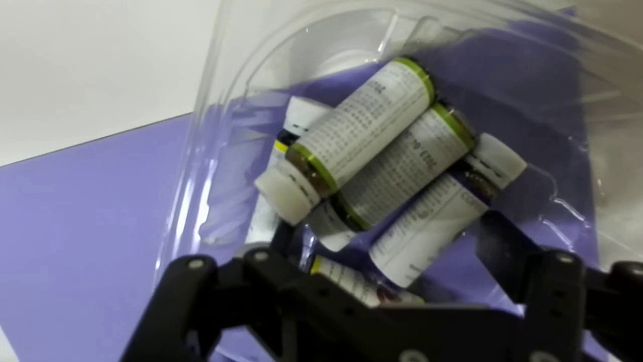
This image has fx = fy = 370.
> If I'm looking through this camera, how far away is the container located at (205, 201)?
Around 7.3 inches
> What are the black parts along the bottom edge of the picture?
They're the gripper's black fingers and linkages.
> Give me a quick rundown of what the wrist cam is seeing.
Several small dark bottles with white caps and printed labels are piled in a clear plastic container. The container sits over a purple surface, with white areas at the left. Black gripper parts reach in along the bottom of the frame.
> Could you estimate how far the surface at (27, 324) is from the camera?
Around 8.6 inches
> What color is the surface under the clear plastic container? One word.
Purple
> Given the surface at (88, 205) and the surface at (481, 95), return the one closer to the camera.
The surface at (481, 95)
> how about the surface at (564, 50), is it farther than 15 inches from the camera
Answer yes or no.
No
